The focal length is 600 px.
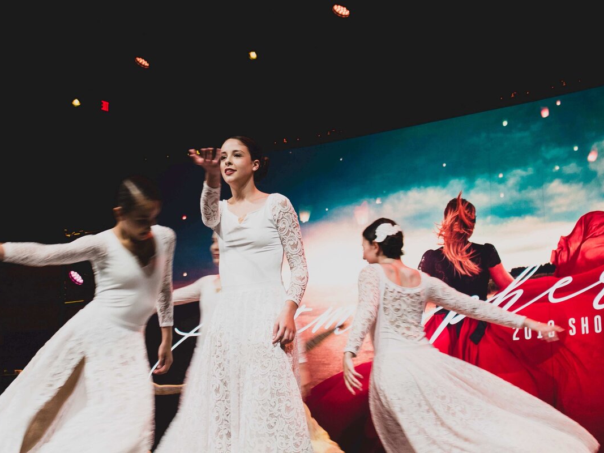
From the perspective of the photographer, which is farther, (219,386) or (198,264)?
(198,264)

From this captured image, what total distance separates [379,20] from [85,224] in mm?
3712

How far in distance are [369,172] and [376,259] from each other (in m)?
1.56

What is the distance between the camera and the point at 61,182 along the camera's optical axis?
20.6 feet

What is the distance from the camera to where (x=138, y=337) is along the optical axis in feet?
8.05

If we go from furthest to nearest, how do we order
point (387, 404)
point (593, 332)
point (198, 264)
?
point (198, 264) > point (593, 332) > point (387, 404)

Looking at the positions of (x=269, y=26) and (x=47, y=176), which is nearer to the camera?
(x=269, y=26)

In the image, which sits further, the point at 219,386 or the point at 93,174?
the point at 93,174

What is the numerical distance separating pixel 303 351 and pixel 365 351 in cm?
56

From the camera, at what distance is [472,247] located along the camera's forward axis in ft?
15.2

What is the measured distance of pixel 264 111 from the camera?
5.69m

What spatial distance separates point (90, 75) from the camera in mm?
5783

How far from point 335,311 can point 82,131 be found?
322 cm

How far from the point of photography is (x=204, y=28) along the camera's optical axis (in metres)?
5.16

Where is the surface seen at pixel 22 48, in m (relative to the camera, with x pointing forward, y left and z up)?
(5.26, 2.44, 1.55)

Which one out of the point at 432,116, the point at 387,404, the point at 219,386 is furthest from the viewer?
the point at 432,116

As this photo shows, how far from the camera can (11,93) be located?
5.55 metres

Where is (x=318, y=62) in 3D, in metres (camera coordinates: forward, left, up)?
(5.22, -0.15, 1.44)

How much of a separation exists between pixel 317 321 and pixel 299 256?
3034 millimetres

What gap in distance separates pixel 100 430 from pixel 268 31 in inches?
151

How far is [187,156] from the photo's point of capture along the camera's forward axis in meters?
6.34

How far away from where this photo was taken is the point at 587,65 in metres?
4.32

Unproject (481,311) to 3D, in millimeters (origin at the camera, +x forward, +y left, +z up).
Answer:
(3521, -1066, -503)
